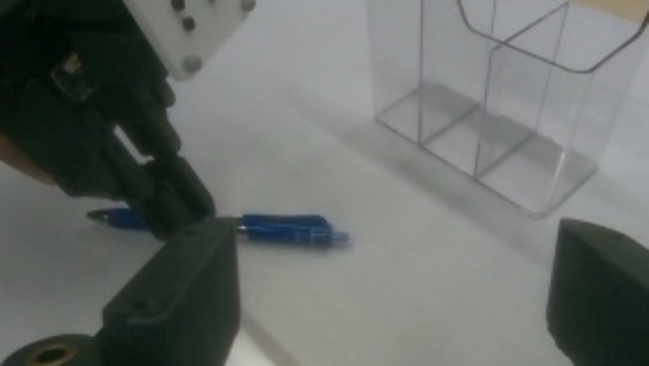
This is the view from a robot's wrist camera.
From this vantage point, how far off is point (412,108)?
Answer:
Seen from the camera, point (412,108) lies at a depth of 282 millimeters.
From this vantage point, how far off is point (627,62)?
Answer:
Seen from the camera, point (627,62) lies at a depth of 209 millimeters.
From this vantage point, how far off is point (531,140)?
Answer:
Seen from the camera, point (531,140) lies at a depth of 225 millimeters.
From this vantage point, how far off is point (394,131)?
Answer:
Seen from the camera, point (394,131) lies at a depth of 310 millimeters.
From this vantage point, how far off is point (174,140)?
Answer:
Seen from the camera, point (174,140) lies at a depth of 245 millimeters.
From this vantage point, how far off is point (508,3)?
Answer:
Seen from the camera, point (508,3) lies at a depth of 265 millimeters.
